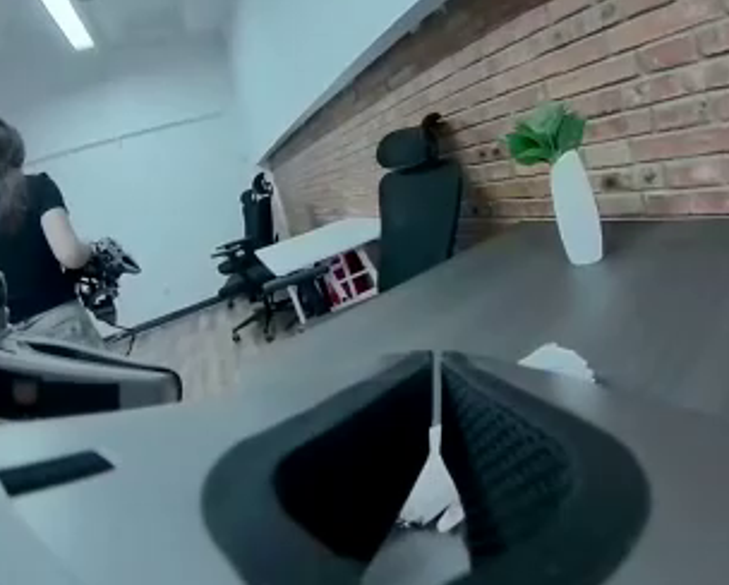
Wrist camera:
i need the depth for pixel (281,125)
[feet] Answer: 8.0 feet.
How much distance lies between pixel (454,442) and the umbrella at (567,363), point to point? [feet] Answer: 0.9 feet.
How far back from the lens is pixel (454,442)? [feet] Answer: 0.3 feet.
distance from pixel (281,125) to pixel (257,370)? [feet] Answer: 7.3 feet.
Could you work out the distance between pixel (257,123) and pixel (231,97)? [feet] Answer: 3.8 feet.
Which one is less deep in the scene, pixel (231,97) or the umbrella at (567,363)? Answer: The umbrella at (567,363).
Work out how far pixel (183,252) is from the camera's viewpoint. [feet] Answer: 13.6 feet.
How far away does pixel (257,123) sit from the point where this was shot? [feet] Answer: 10.4 feet.
